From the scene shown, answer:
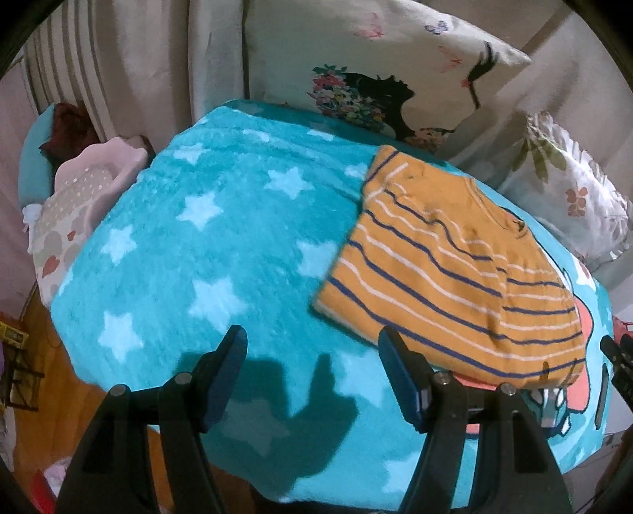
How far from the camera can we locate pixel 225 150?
291mm

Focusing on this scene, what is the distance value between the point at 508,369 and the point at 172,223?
0.397 meters

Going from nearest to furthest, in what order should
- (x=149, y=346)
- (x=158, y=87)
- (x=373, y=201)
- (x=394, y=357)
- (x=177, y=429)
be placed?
(x=177, y=429) → (x=394, y=357) → (x=149, y=346) → (x=373, y=201) → (x=158, y=87)

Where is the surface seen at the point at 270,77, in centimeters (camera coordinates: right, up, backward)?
(-7.0, 31.0, -31.2)

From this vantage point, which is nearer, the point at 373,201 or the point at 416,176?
the point at 373,201

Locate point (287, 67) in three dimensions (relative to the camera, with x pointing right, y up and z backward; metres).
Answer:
(-0.039, 0.294, -0.274)

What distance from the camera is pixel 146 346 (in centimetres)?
17.3

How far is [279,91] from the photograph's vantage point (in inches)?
13.18

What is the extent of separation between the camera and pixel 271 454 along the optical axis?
0.485ft

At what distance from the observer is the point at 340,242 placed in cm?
24.9

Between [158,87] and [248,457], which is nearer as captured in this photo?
[248,457]

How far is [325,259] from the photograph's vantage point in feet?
0.778

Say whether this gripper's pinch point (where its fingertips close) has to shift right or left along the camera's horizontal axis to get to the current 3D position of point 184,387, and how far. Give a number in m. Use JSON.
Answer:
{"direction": "left", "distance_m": 0.043}

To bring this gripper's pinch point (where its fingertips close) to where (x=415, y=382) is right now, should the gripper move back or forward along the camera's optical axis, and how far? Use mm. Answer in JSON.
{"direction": "back", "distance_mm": 59}

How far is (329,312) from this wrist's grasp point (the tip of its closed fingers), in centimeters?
6.4

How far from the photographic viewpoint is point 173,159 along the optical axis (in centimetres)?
27.2

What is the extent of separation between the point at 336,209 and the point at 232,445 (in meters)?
0.257

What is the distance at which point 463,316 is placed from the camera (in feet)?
0.667

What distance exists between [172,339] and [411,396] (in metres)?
0.193

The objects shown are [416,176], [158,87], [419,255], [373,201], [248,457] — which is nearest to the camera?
[248,457]

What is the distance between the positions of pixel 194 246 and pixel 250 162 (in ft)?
0.440

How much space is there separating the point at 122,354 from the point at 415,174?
0.416m

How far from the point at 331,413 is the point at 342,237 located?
0.171 metres

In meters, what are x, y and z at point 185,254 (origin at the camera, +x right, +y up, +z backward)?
(-0.128, 0.010, -0.220)

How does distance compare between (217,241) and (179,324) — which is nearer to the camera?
(179,324)

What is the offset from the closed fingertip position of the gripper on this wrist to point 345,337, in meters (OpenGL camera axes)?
(0.029, -0.029, -0.073)

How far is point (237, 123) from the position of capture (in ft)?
1.088
